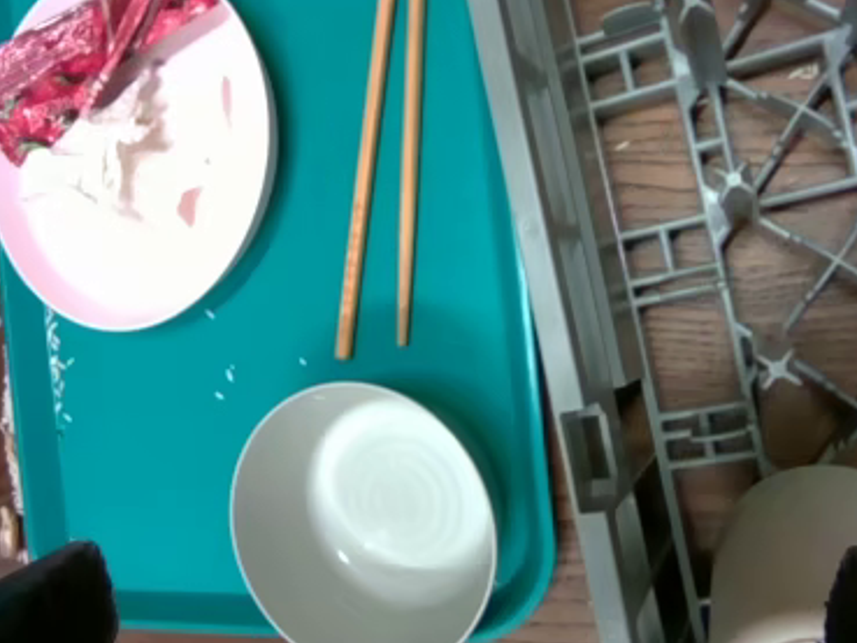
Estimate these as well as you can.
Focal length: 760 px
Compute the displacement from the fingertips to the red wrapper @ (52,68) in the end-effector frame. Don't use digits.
Left by twenty-one centimetres, up by three centimetres and forward by thirty-one centimetres
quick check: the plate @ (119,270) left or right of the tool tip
Left
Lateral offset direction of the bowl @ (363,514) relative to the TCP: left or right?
Left
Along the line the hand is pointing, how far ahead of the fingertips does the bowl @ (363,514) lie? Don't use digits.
Twenty centimetres
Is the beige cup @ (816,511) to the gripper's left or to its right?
Right
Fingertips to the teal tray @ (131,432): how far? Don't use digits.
Thirty-six centimetres
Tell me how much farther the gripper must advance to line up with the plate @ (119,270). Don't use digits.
Twenty-nine centimetres
